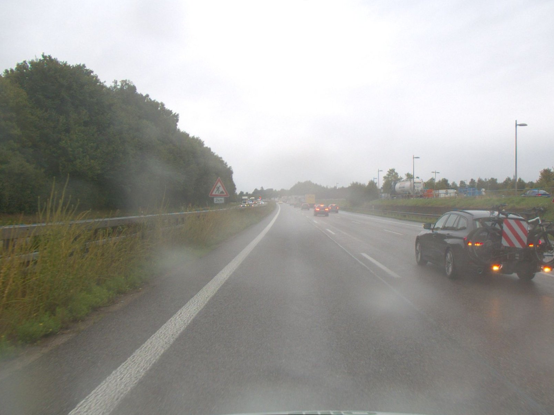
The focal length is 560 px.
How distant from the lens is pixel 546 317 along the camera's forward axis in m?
7.67

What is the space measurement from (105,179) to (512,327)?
257 ft

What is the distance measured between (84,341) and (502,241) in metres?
7.05

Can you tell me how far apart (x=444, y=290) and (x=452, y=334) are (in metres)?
3.69

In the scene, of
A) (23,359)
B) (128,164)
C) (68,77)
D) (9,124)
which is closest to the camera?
(23,359)

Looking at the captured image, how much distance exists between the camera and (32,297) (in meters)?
6.90

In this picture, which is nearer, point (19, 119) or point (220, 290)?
point (220, 290)

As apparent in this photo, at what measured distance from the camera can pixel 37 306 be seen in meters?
7.21

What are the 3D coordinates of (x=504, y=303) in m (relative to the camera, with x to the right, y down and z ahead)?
(3.66, 1.47, 8.85)

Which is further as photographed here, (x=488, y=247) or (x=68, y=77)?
(x=68, y=77)

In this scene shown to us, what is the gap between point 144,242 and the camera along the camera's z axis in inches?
523

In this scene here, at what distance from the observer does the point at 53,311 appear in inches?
294

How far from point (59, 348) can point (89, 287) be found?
2229 mm

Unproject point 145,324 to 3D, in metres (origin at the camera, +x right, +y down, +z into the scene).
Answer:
(-1.69, 1.44, 7.31)

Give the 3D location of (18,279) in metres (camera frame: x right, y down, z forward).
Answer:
(-2.96, 0.79, 6.57)

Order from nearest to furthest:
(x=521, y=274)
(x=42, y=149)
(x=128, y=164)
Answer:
(x=521, y=274) → (x=42, y=149) → (x=128, y=164)

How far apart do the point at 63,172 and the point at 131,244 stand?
59780 millimetres

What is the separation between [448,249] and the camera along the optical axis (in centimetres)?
1034

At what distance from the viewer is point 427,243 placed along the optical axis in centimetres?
1408

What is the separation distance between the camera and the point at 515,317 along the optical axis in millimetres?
7719

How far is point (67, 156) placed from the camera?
68924 millimetres

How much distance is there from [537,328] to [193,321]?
442 cm

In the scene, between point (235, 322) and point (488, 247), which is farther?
point (488, 247)
